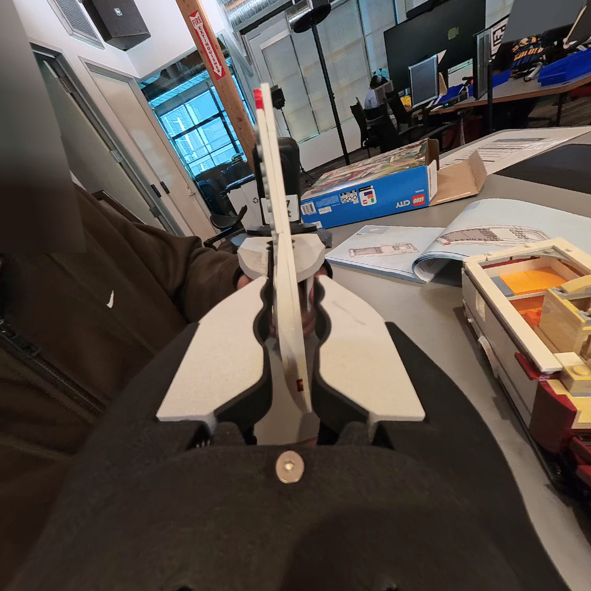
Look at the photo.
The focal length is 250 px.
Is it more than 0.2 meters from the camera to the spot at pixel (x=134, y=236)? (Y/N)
Y

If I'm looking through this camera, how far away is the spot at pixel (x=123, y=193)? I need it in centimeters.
Around 272.4 centimeters

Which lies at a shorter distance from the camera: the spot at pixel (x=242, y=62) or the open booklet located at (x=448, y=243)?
The open booklet located at (x=448, y=243)

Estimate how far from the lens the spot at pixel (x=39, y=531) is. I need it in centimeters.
Around 16.7 centimeters

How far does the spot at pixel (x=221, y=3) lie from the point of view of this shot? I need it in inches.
Around 133.7 inches

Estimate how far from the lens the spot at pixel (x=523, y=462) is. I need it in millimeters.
Around 147 millimeters

